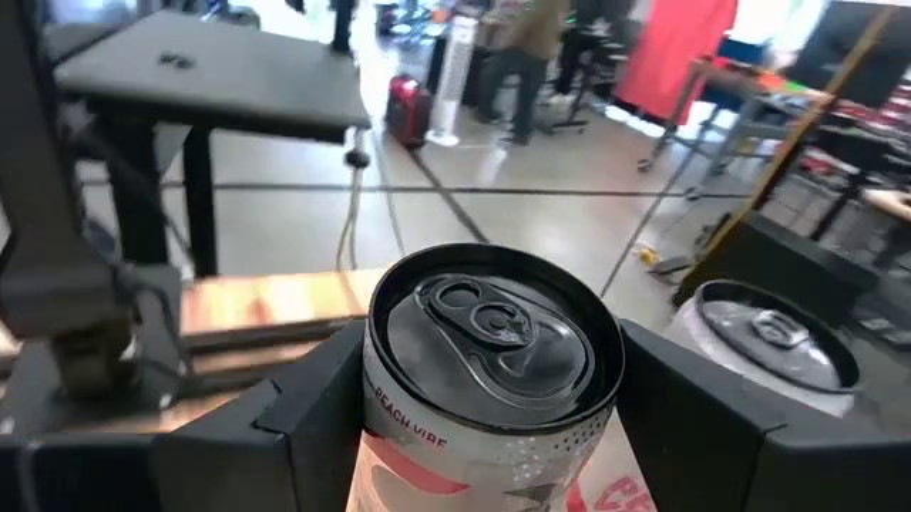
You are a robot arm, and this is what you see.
Input: Say how far the tool tip is from the can @ x=494, y=360. I need it in mm.
Output: ~16 mm.
